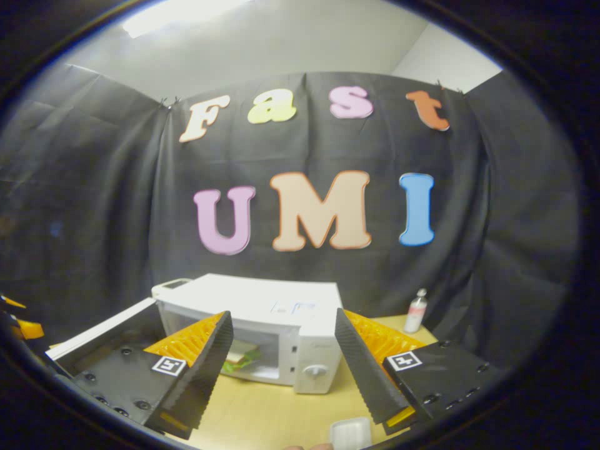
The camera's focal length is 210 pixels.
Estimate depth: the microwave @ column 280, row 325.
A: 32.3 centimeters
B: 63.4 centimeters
A: 32.3 centimeters
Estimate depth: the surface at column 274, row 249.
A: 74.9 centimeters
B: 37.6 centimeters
A: 74.9 centimeters
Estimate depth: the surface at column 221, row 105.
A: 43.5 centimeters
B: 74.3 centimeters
B: 74.3 centimeters
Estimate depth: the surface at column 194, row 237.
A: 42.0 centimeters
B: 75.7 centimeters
B: 75.7 centimeters
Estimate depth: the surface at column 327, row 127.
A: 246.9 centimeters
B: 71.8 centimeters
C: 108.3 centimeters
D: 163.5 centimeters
B: 71.8 centimeters
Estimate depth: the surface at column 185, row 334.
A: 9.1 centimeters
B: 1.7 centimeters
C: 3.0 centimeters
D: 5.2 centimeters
A: 9.1 centimeters
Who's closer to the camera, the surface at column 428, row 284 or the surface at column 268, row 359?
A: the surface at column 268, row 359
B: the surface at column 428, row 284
A: the surface at column 268, row 359
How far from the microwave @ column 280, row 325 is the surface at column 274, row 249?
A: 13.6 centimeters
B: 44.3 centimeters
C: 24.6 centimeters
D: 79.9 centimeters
B: 44.3 centimeters
